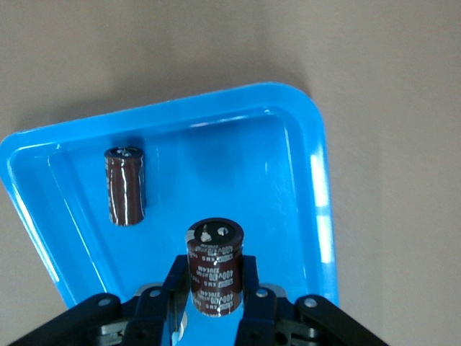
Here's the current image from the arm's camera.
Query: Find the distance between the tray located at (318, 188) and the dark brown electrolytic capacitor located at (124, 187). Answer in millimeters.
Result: approx. 146mm
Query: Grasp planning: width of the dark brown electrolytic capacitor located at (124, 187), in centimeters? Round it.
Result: approx. 3cm
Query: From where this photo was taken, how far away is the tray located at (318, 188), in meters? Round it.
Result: approx. 0.19m
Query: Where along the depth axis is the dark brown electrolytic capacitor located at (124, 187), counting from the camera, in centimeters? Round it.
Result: approx. 22cm
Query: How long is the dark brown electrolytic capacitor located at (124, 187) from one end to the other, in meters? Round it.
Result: approx. 0.06m
